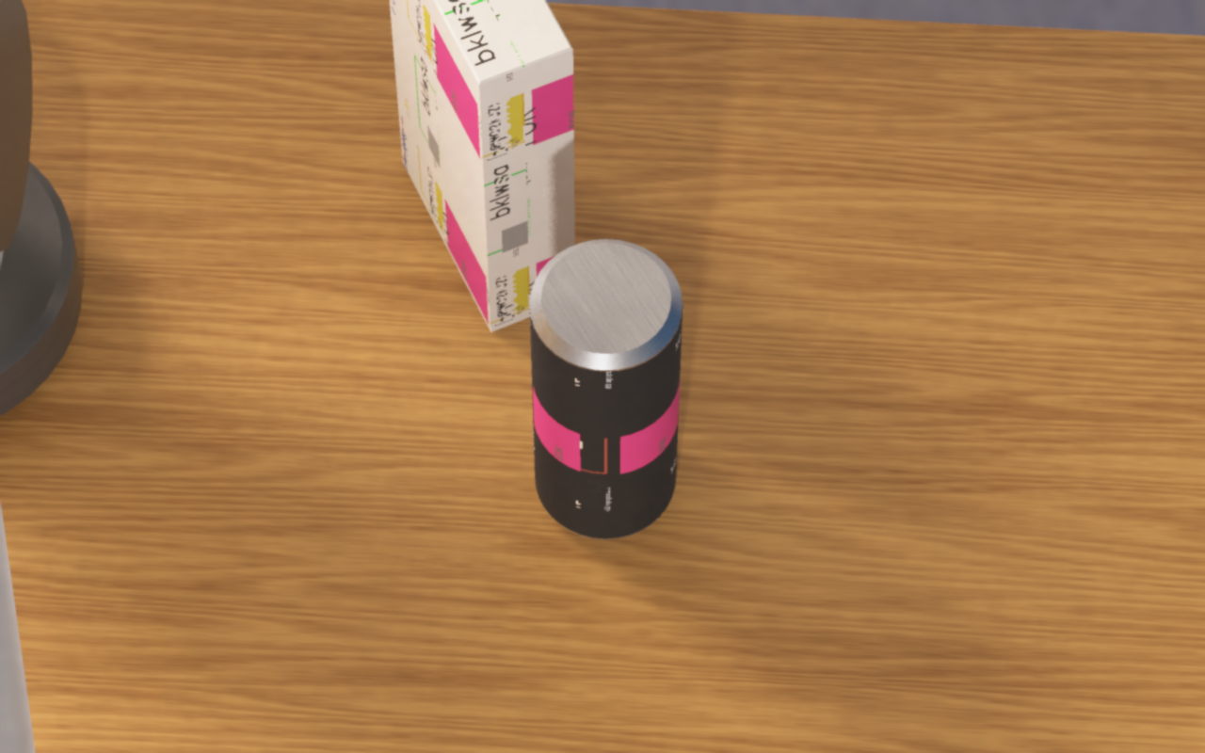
- the can at <605, 387> camera distance: 1.30m
- pixel <31, 109> distance from lens: 1.38m
- point-to-point distance the box at <490, 138>–the can at <605, 387>: 0.10m
- depth of the box at <490, 138>: 1.33m
- pixel <559, 497> distance from viewpoint: 1.38m
